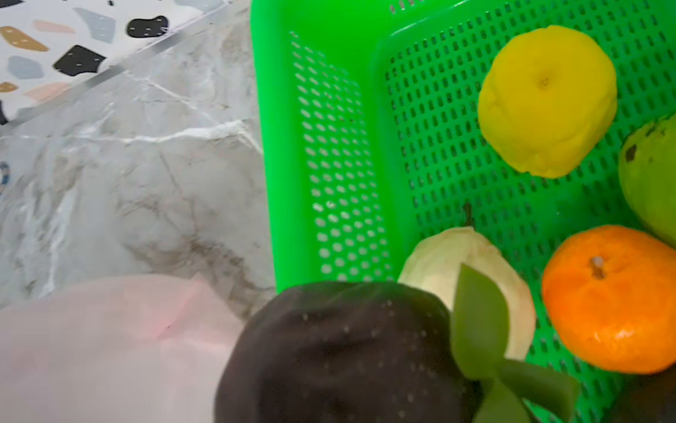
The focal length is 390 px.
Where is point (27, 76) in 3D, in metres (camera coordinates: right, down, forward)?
(-0.351, -0.147, 0.479)

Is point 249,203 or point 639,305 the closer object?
point 639,305

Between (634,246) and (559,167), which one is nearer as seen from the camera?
(634,246)

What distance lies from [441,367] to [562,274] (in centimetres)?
13.8

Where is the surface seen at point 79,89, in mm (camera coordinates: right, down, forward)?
(-288, -131, 469)

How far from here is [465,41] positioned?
26.0 centimetres

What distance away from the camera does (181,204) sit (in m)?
0.354

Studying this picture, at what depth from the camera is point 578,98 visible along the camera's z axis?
0.548 feet

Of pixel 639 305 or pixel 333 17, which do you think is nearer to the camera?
pixel 639 305

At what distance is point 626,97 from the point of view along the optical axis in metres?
0.207

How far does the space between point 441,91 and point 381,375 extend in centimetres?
22.6

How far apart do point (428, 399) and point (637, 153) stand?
165 mm

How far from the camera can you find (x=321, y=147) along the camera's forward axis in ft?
0.700

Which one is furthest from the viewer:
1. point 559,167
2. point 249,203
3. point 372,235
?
point 249,203

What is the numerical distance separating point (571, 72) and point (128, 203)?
374 millimetres

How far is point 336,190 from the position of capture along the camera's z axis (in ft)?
0.704

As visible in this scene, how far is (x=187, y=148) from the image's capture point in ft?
1.201

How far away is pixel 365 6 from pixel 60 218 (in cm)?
36.4

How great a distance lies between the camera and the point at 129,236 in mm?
376

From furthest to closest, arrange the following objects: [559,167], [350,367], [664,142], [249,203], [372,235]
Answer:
[249,203], [372,235], [559,167], [664,142], [350,367]

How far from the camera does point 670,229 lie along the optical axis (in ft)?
0.512

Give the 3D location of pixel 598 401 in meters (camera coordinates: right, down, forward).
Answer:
(0.135, 0.091, 0.193)

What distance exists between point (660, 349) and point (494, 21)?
202mm
